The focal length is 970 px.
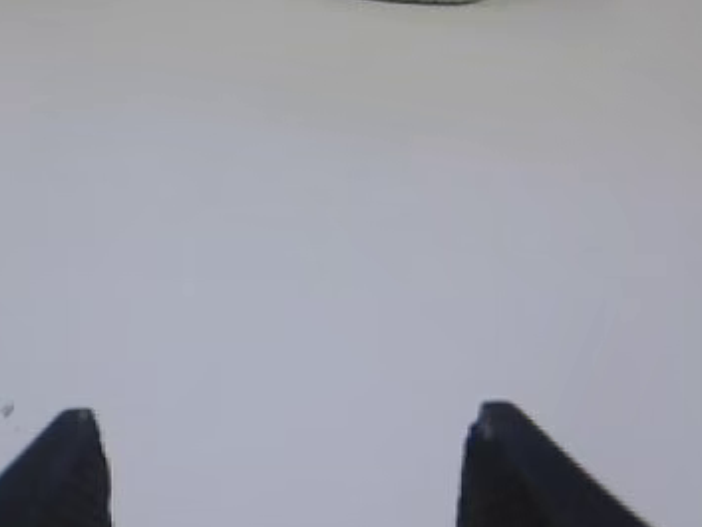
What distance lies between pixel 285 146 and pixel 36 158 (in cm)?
11.5

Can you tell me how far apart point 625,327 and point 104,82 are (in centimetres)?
26.8

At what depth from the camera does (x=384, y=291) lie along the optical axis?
1.338 ft

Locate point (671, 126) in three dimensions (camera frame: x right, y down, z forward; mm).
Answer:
(153, -66, 478)

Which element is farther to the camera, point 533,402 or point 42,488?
point 533,402

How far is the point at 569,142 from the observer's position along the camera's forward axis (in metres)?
0.467

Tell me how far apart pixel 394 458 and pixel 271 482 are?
0.046 metres

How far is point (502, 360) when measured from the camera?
1.282 feet

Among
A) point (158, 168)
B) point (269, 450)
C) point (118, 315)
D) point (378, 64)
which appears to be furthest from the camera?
point (378, 64)

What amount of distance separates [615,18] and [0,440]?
37.3 cm

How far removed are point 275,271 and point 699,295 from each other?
0.576 feet

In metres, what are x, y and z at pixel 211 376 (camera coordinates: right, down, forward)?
(-0.054, 0.044, 0.378)

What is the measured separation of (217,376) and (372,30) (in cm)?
22.1

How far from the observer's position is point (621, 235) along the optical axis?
434mm

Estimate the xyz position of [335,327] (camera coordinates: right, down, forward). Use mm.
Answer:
(-7, 26, 395)

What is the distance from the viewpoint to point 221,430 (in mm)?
364

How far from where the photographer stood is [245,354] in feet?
1.263

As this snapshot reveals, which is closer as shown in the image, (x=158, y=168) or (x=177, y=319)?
(x=177, y=319)

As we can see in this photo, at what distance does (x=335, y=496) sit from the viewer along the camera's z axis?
0.353 m

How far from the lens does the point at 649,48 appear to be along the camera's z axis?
1.679 feet

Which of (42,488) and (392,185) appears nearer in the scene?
(42,488)

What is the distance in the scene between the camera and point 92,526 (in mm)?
106

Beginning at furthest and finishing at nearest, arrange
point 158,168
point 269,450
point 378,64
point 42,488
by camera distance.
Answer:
1. point 378,64
2. point 158,168
3. point 269,450
4. point 42,488
